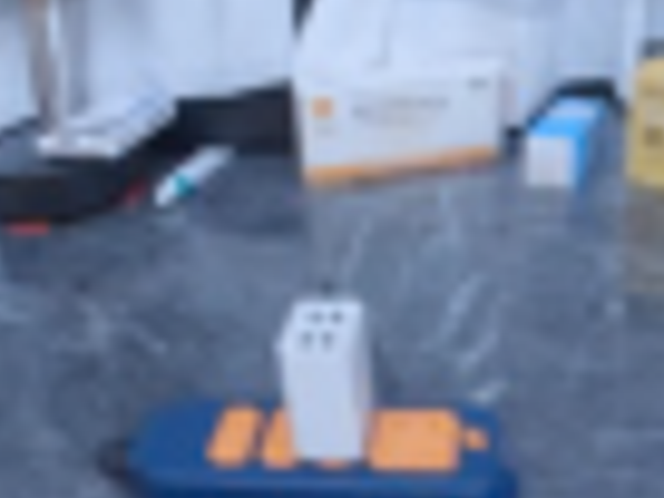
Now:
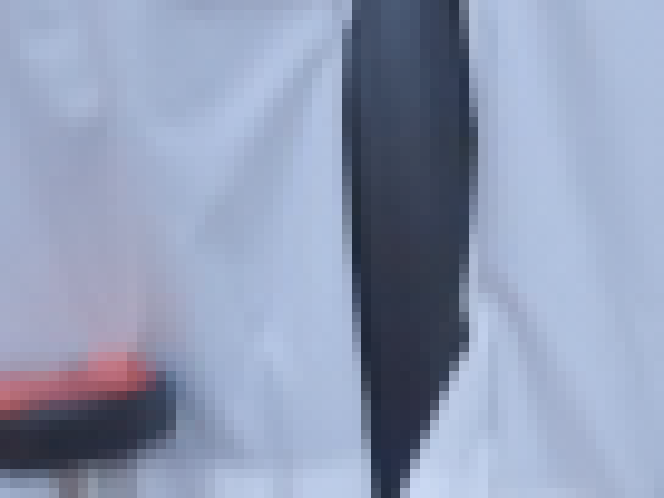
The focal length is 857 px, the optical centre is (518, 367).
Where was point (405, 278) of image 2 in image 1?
out of view
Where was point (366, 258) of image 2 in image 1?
out of view
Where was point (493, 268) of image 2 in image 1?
out of view
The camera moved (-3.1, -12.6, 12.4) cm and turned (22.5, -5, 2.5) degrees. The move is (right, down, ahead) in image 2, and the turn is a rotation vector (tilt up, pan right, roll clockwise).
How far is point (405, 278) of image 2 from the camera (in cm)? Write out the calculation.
Same point in image 1: out of view, so can't triangulate
Depth by eye ≈ 61.1 cm
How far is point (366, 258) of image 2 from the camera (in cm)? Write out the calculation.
Same point in image 1: out of view, so can't triangulate
Depth by eye ≈ 60.7 cm
